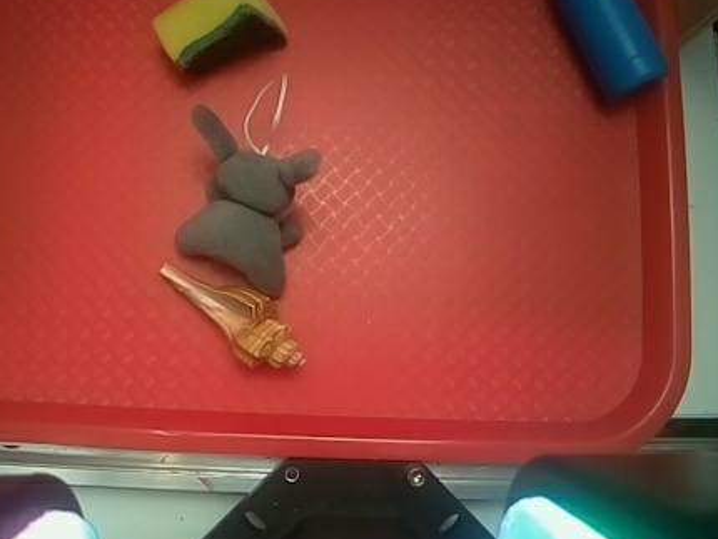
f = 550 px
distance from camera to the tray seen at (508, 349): 28.8 centimeters
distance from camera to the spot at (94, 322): 26.1 centimeters
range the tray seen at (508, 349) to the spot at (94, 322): 21.0 centimeters
